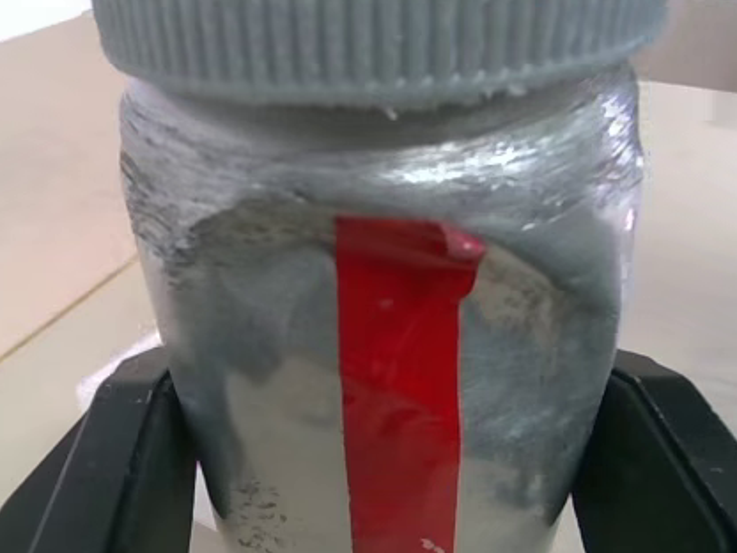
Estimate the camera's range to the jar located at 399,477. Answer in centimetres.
6.8 cm

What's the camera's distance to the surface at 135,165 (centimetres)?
6.4 cm

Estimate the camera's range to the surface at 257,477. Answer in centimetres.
7.2 cm

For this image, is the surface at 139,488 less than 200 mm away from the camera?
yes

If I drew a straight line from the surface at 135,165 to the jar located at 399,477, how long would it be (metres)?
0.039 m

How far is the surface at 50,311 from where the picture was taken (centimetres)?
31.5 cm

